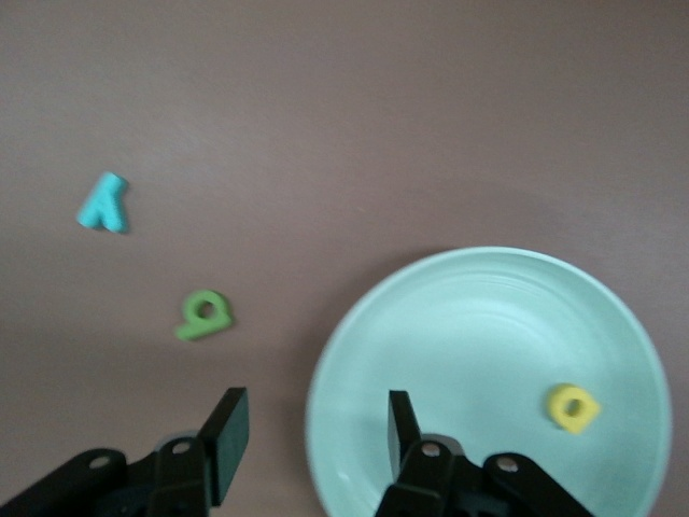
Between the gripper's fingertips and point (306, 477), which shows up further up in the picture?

the gripper's fingertips

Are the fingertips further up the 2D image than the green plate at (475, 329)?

no

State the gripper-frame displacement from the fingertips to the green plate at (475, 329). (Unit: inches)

3.4 right, 0.4 up and 3.3 forward

